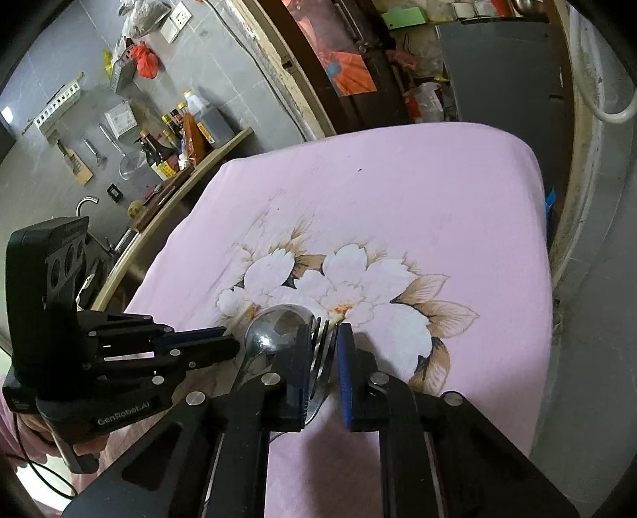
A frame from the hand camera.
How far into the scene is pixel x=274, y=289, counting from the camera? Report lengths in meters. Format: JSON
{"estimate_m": 0.181}

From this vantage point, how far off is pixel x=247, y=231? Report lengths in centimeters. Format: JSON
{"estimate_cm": 25.2}

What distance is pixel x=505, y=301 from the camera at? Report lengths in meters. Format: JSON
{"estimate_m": 0.096}

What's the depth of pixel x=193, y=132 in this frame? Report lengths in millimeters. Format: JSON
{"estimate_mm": 656}

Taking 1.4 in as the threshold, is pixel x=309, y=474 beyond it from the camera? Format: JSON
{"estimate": true}

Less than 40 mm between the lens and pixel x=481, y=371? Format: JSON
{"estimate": false}

